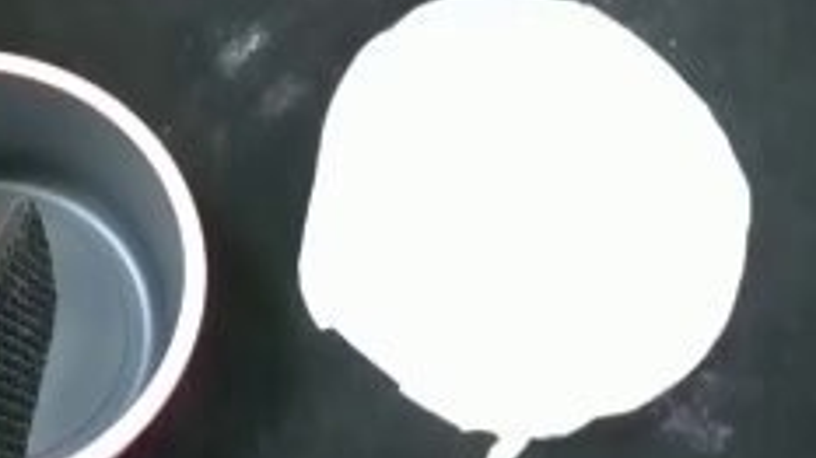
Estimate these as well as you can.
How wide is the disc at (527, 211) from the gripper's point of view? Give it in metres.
0.104
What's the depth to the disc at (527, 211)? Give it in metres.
0.258
